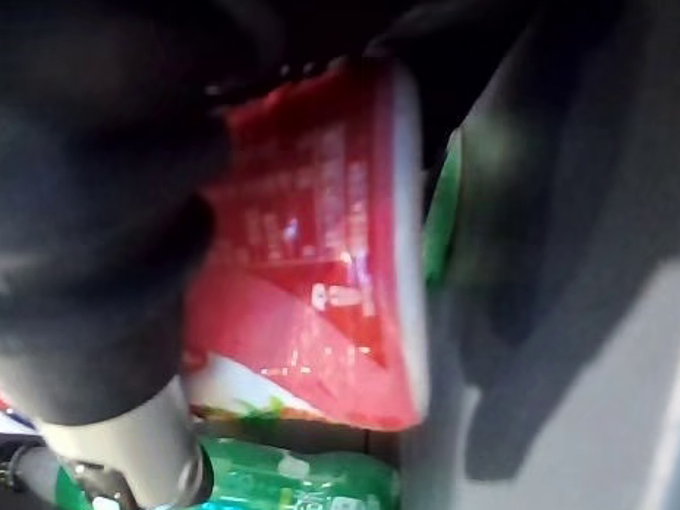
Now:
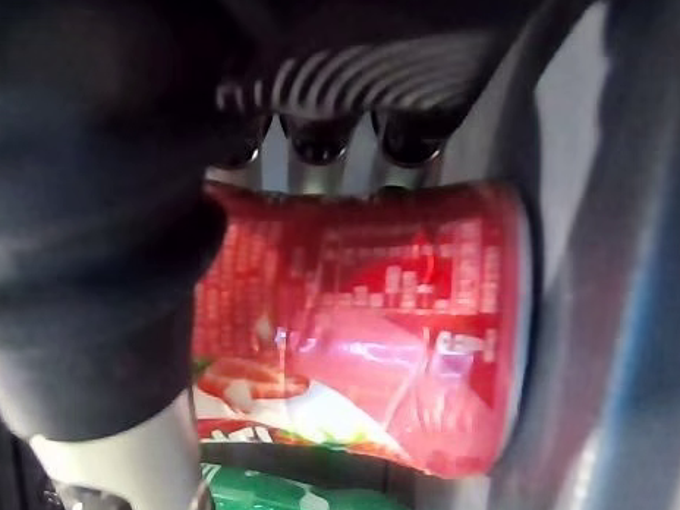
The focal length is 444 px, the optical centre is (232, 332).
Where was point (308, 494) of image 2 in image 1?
[287, 458]
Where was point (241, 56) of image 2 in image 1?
on the gripper
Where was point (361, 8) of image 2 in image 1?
out of view
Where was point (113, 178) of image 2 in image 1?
on the gripper
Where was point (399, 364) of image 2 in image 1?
moved
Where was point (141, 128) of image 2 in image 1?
on the gripper
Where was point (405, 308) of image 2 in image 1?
moved
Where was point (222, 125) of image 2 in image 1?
on the gripper
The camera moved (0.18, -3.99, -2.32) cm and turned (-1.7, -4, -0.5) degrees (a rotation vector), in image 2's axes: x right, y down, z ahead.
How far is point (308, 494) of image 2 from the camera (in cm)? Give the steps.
Same point in image 1: (287, 458)
Lens distortion: small
Without the rotation = (287, 458) rotated by (1.7, 4, 0.5) degrees = (317, 446)
Disparity in y = 446 - 494 = -48 px
Pixels from centre = 446 - 332 = 114 px
Depth = (focal length * move down - pixels from centre * move ahead) / disparity = (444 * (-3.99) - 114 * (-2.32)) / (-48) = (-1771.56 - (-264.48)) / (-48) = -1507.08 / (-48) = 31.4 cm
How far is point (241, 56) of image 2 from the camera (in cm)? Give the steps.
Same point in image 1: it moves with the camera, so can't triangulate
Estimated depth: about 6.2 cm
